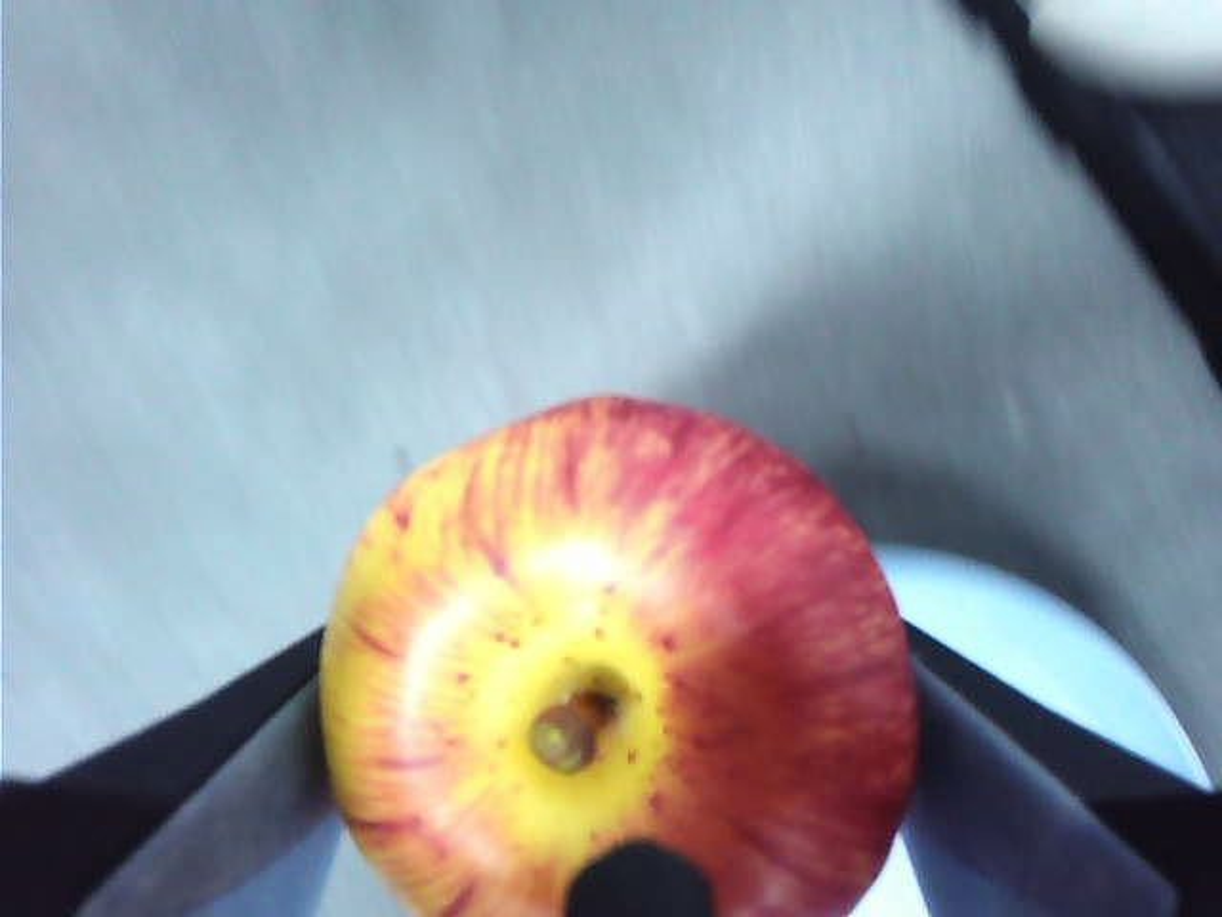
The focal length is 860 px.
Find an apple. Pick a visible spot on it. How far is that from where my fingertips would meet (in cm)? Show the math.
Where the fingertips would meet: at (625, 621), depth ≈ 13.4 cm
Apple: at (617, 629), depth ≈ 8.4 cm
Forward = object depth − fingertip depth = 8.4 − 13.4 = -5.0 cm
Right of the fingertips ≈ -0.1 cm
Down from the fingertips ≈ -0.9 cm
Total distance = √(forward² + right² + down²) = √((-5.0)² + (-0.1)² + (-0.9)²) = 5.1 cm
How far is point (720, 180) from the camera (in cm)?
22.4
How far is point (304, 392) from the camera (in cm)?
21.4
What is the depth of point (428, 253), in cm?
21.7
